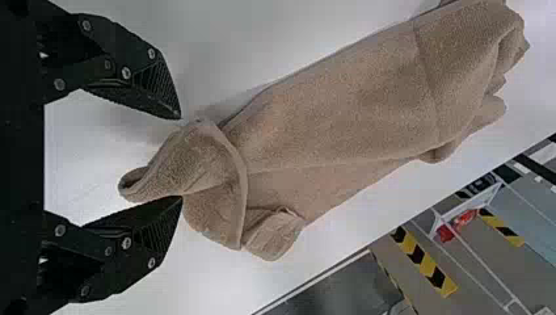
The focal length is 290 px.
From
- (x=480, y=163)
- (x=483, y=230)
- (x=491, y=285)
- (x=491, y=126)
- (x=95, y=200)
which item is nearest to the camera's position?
(x=95, y=200)

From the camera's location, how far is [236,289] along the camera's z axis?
18.62 inches

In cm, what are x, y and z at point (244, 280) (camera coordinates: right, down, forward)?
(-6.2, 20.2, 46.4)

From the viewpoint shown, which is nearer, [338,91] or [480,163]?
[338,91]

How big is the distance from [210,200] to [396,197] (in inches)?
14.86

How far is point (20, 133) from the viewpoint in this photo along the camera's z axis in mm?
94

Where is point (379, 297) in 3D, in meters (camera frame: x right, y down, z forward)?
(1.614, 2.337, 4.691)

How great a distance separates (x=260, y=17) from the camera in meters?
0.216

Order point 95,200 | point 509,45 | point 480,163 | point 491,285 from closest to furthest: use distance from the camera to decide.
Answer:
point 95,200
point 509,45
point 480,163
point 491,285

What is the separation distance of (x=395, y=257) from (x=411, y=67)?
244.4 centimetres

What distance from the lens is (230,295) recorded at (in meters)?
0.476

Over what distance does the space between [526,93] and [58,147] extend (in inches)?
26.32

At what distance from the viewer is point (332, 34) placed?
25.2cm

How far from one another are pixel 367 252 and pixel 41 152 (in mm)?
3290

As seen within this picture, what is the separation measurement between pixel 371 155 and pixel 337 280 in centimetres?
325.1

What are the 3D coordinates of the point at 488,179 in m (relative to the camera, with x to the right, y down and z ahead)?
(1.716, 0.190, 2.348)

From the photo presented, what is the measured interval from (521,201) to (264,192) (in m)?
2.481

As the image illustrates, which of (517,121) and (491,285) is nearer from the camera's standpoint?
(517,121)

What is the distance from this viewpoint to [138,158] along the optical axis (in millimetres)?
245

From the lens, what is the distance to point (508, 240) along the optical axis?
2020 millimetres

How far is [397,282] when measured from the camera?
256.3 cm

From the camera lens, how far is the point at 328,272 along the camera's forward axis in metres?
2.887

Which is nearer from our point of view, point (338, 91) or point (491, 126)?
point (338, 91)
